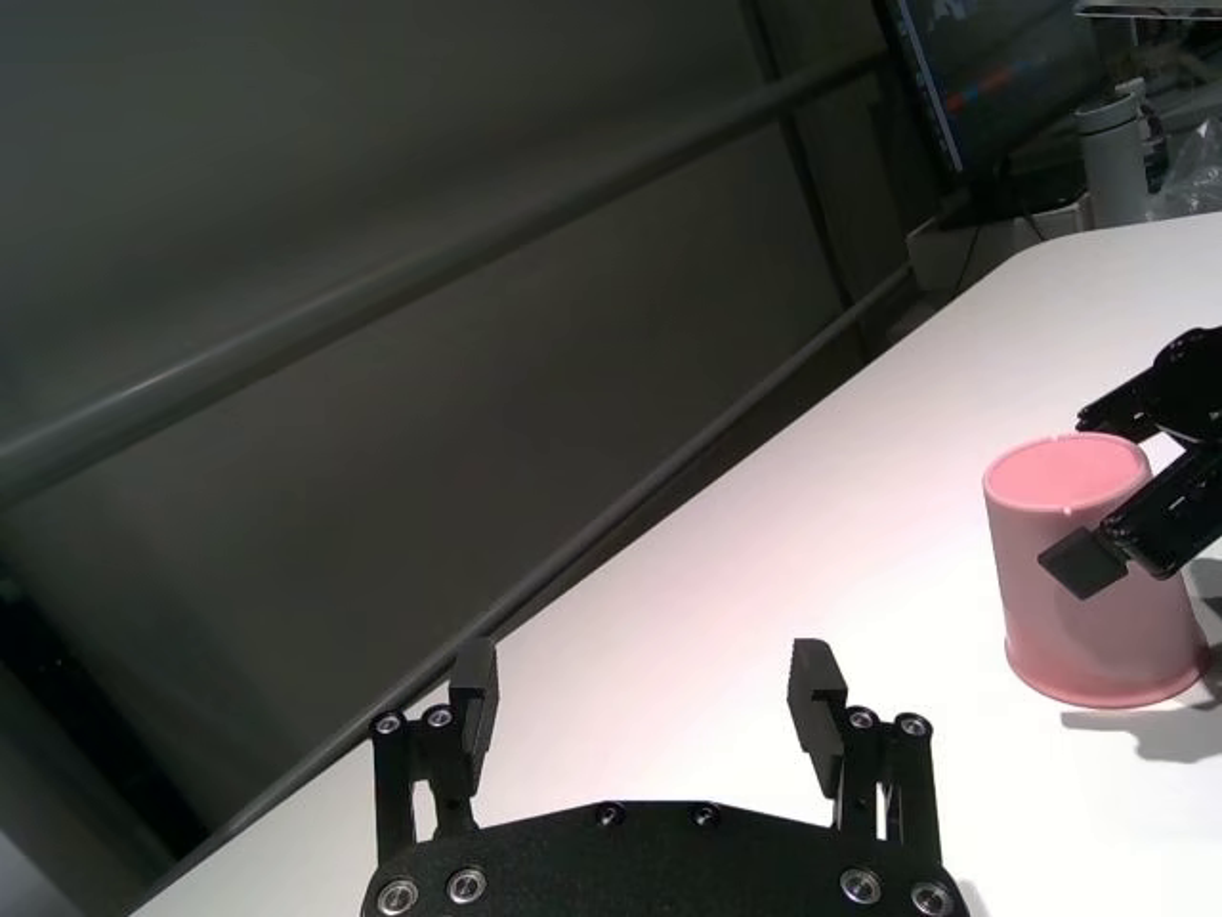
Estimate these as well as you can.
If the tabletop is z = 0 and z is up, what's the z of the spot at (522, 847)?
163 mm
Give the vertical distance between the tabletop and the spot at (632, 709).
0 mm
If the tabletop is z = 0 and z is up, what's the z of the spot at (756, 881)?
152 mm
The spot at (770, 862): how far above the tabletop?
151 mm
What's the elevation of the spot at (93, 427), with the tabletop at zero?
223 mm
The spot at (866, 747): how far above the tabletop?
128 mm
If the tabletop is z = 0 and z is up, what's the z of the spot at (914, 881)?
144 mm
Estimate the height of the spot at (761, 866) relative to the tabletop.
152 mm
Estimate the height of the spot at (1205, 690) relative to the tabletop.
0 mm
